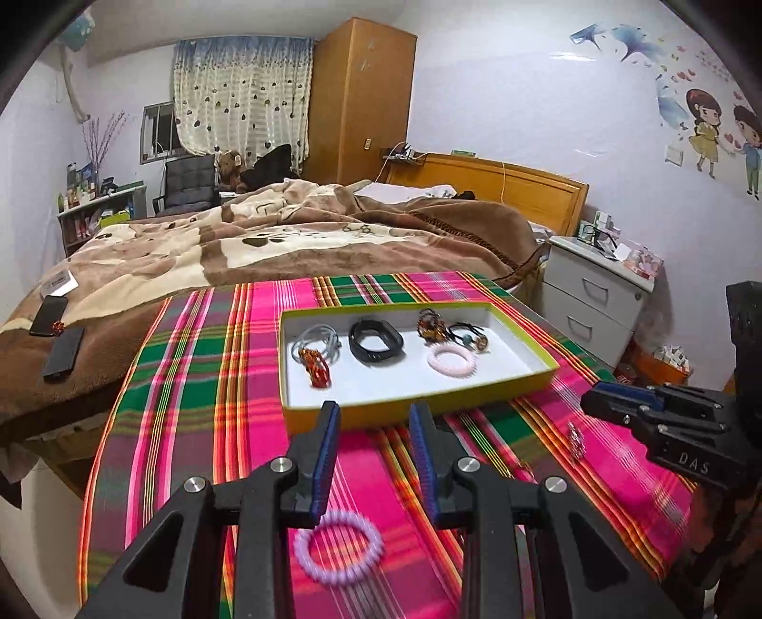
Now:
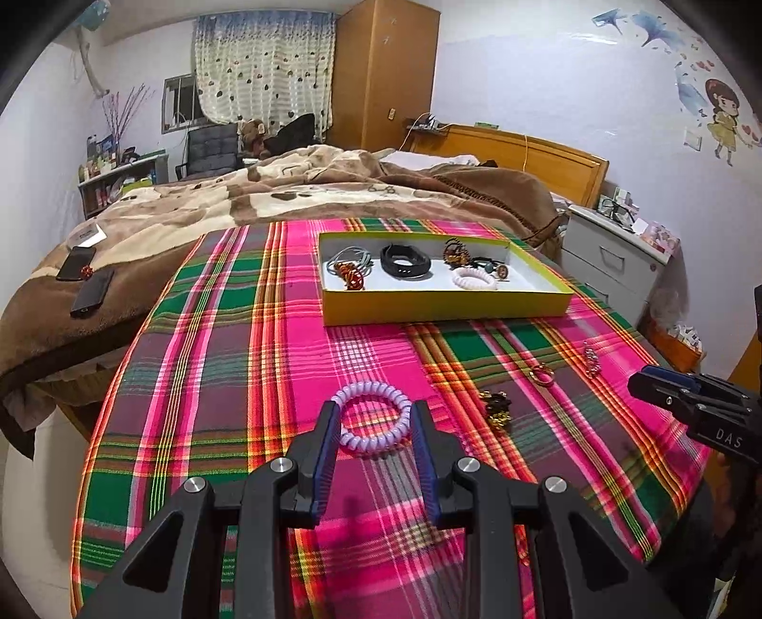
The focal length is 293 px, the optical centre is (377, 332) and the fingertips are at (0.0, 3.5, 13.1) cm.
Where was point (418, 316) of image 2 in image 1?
[389, 418]
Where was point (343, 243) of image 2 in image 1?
[309, 321]
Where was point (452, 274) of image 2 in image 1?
[427, 353]
